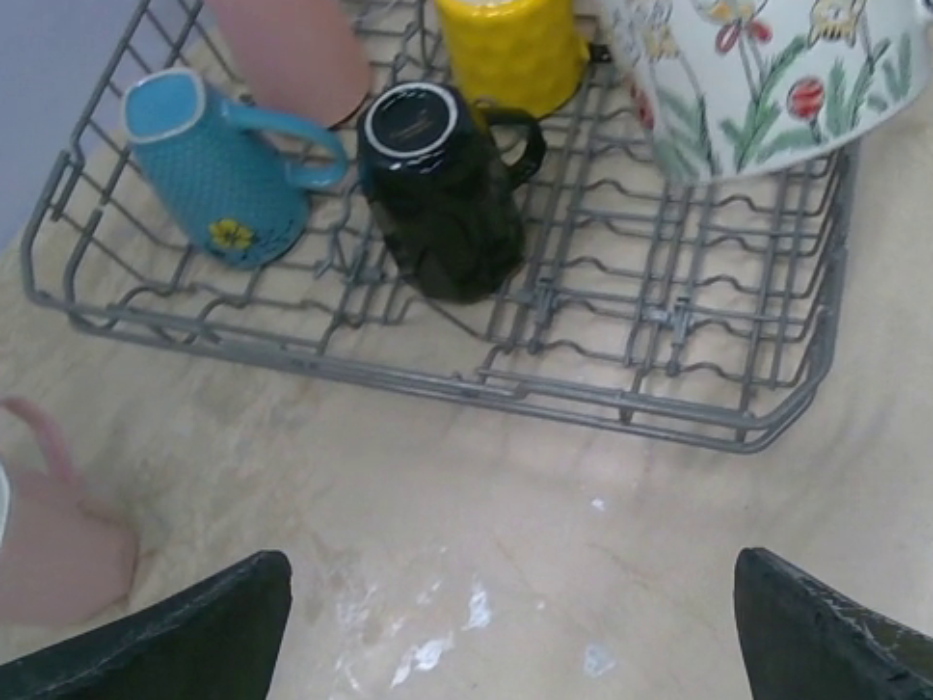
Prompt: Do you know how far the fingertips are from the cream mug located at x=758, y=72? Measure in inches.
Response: roughly 7.2 inches

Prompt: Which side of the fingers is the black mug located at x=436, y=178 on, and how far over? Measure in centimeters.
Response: 4.7 centimeters to the left

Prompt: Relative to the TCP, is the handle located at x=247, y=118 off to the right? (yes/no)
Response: no

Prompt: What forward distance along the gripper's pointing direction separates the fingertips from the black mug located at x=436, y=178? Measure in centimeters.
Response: roughly 27.0 centimeters

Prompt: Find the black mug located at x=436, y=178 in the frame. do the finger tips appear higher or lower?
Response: lower

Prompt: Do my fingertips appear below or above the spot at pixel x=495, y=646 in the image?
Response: above

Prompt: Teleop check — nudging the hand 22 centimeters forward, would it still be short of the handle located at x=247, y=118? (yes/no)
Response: yes

